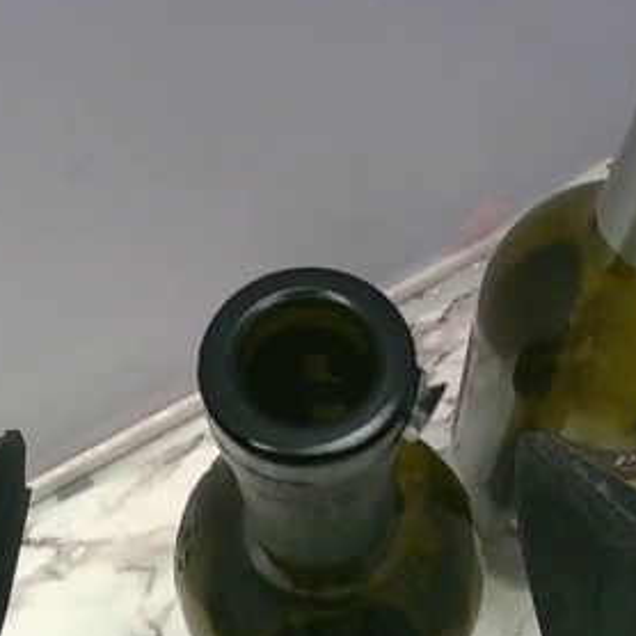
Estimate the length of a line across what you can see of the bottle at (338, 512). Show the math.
Real span: about 6.5 cm
Edge pixels: (186, 512), (470, 512)
Apparent span = 470 - 186 = 284 px
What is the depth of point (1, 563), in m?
0.14
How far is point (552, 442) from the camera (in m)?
0.14
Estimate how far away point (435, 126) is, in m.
0.38
